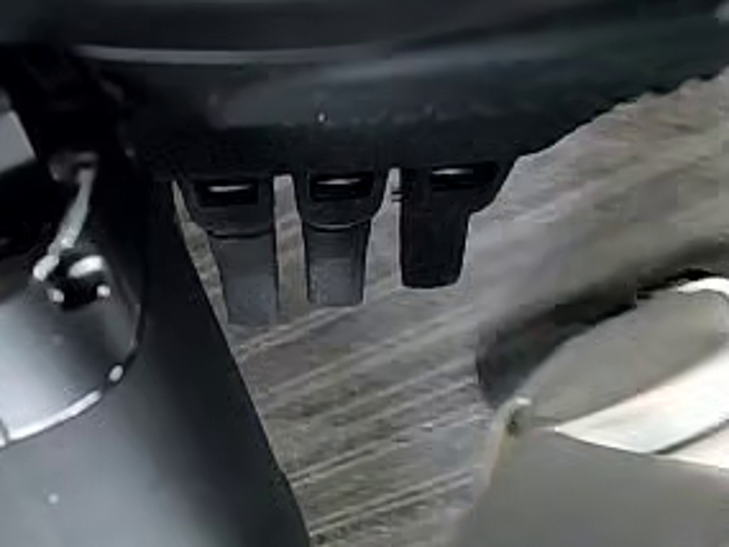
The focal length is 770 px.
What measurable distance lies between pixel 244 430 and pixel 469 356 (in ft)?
1.698

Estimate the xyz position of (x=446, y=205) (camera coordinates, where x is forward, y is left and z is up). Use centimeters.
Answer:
(12.0, -1.1, 1.0)

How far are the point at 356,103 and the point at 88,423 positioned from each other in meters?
0.036

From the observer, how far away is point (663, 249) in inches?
22.62

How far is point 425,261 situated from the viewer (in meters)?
0.148

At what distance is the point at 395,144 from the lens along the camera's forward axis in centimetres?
7.6

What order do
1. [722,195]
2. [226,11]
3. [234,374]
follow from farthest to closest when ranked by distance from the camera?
[722,195] > [234,374] > [226,11]

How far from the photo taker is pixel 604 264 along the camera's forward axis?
578 millimetres

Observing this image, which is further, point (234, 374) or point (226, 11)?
point (234, 374)

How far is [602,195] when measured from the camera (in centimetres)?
57.8

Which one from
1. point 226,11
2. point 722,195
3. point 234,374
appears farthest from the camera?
point 722,195

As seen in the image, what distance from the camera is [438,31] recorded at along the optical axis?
2.36 inches

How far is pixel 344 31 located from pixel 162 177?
0.094 feet

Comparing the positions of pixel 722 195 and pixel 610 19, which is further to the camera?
pixel 722 195

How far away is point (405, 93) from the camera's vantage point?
0.221 feet

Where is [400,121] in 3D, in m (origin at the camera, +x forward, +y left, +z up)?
(0.072, -0.003, 0.013)

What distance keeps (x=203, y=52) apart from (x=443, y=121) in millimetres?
23

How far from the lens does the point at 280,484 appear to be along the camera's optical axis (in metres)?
0.089

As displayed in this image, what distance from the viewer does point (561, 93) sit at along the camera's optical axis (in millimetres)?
68

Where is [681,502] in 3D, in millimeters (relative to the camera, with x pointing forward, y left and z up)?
(177, -67, -50)

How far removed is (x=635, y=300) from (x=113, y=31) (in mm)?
558

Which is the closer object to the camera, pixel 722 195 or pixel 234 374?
pixel 234 374

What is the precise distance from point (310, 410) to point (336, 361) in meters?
0.044
